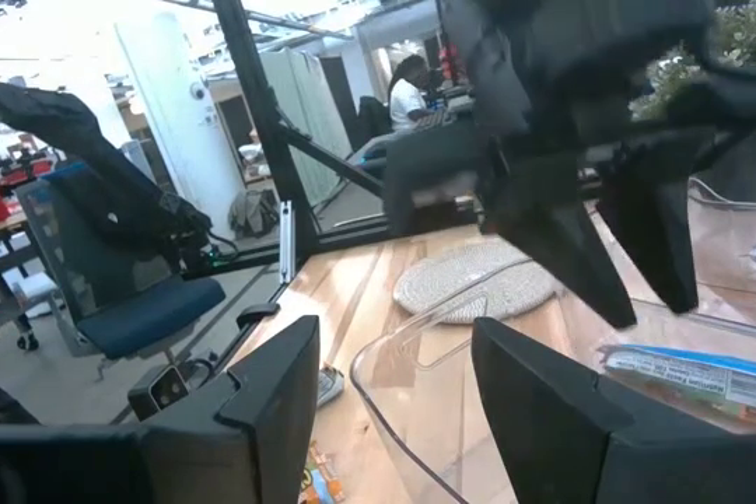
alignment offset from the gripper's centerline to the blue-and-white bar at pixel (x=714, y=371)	21 cm right, 11 cm down
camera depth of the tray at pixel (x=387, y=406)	39 cm
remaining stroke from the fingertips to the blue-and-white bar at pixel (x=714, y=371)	14 cm
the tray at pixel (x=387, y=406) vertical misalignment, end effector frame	20 cm down
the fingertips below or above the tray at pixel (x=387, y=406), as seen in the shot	above
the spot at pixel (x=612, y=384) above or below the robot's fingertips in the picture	below
